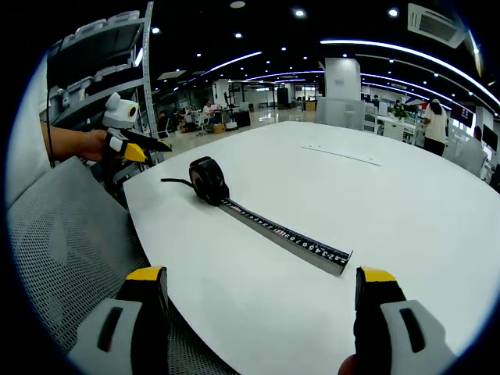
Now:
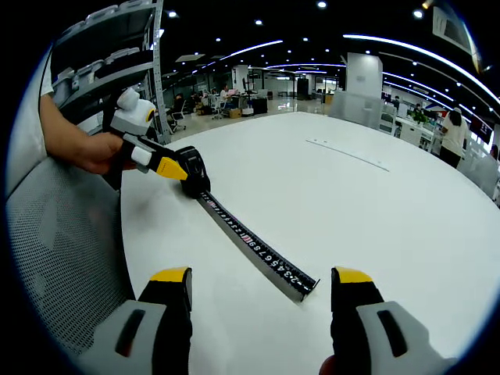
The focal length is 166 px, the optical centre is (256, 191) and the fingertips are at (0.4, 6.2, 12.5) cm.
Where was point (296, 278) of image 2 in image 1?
[332, 255]
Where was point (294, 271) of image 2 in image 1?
[329, 250]
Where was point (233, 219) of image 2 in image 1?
[261, 218]
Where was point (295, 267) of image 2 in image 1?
[329, 247]
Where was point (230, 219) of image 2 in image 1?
[258, 219]
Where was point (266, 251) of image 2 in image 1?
[301, 240]
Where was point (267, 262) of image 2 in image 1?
[305, 248]
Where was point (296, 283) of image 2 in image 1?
[334, 259]
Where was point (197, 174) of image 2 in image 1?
[218, 183]
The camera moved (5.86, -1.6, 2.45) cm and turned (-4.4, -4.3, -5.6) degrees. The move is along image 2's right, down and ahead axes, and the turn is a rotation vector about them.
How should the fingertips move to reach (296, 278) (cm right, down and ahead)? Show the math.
Match in image 1: (332, 255)
Lens distortion: too large to triangulate
Depth by eye ≈ 15.3 cm
Right of the camera ≈ 4.2 cm
Down from the camera ≈ 9.0 cm
From the fingertips = (right, down, depth) - fingertips = (4.2, 9.0, 15.3) - (0.4, 6.2, 12.5) = (3.8, 2.8, 2.8) cm
Would the fingertips close on that exact spot? no
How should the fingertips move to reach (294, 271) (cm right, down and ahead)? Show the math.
Match in image 1: (329, 250)
Lens distortion: too large to triangulate
Depth by eye ≈ 16.0 cm
Right of the camera ≈ 4.0 cm
Down from the camera ≈ 8.5 cm
From the fingertips = (right, down, depth) - fingertips = (4.0, 8.5, 16.0) - (0.4, 6.2, 12.5) = (3.6, 2.3, 3.5) cm
Would the fingertips close on that exact spot? no
